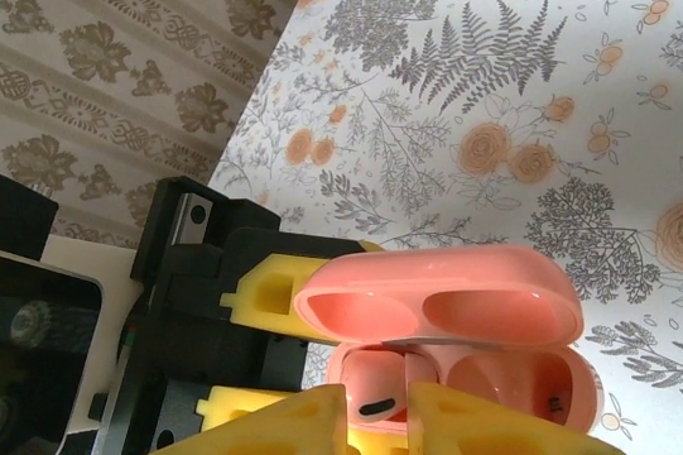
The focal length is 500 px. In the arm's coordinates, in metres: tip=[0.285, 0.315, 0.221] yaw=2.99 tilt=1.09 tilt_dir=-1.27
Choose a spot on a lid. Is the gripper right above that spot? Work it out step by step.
Lid: pixel (436, 305)
Spot straight below the gripper: (654, 440)
Gap right in the picture ≈ 0.011 m, after correcting for the viewing angle (in raw pixels, the point is left of the landing spot)
Gap up in the picture ≈ 0.018 m
Picture right, in the arm's axes = (cos(yaw), sin(yaw)) = (cos(2.99), sin(2.99)) = (-0.989, 0.151)
Picture up, in the arm's axes = (-sin(yaw), cos(yaw)) = (-0.151, -0.989)
Move = gap right · picture right + gap up · picture up = 0.011 · (-0.989, 0.151) + 0.018 · (-0.151, -0.989) = (-0.014, -0.016) m
Goal = tip + move = (0.285, 0.315) + (-0.014, -0.016) = (0.271, 0.299) m
Length of the move = √((-0.014)² + (-0.016)²) = 0.021 m
Lined up (within 0.02 m)? 0.021 ≥ 0.02, so no
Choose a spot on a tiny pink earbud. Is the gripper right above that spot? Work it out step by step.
Tiny pink earbud: pixel (374, 374)
Spot straight below the gripper: (654, 440)
Gap right in the picture ≈ -0.007 m
Gap up in the picture ≈ 0.007 m
Picture right, in the arm's axes = (cos(yaw), sin(yaw)) = (cos(2.99), sin(2.99)) = (-0.989, 0.151)
Picture up, in the arm's axes = (-sin(yaw), cos(yaw)) = (-0.151, -0.989)
Move = gap right · picture right + gap up · picture up = -0.007 · (-0.989, 0.151) + 0.007 · (-0.151, -0.989) = (0.006, -0.008) m
Goal = tip + move = (0.285, 0.315) + (0.006, -0.008) = (0.291, 0.307) m
Length of the move = √(0.006² + (-0.008)²) = 0.010 m
Lined up (within 0.02 m)? 0.010 < 0.02, so yes
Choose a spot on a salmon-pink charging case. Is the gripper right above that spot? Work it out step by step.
Salmon-pink charging case: pixel (486, 317)
Spot straight below the gripper: (654, 440)
Gap right in the picture ≈ 0.018 m, after correcting for the viewing angle (in raw pixels, the point is left of the landing spot)
Gap up in the picture ≈ 0.016 m
Picture right, in the arm's axes = (cos(yaw), sin(yaw)) = (cos(2.99), sin(2.99)) = (-0.989, 0.151)
Picture up, in the arm's axes = (-sin(yaw), cos(yaw)) = (-0.151, -0.989)
Move = gap right · picture right + gap up · picture up = 0.018 · (-0.989, 0.151) + 0.016 · (-0.151, -0.989) = (-0.020, -0.013) m
Goal = tip + move = (0.285, 0.315) + (-0.020, -0.013) = (0.265, 0.302) m
Length of the move = √((-0.020)² + (-0.013)²) = 0.024 m
Lined up (within 0.02 m)? 0.024 ≥ 0.02, so no
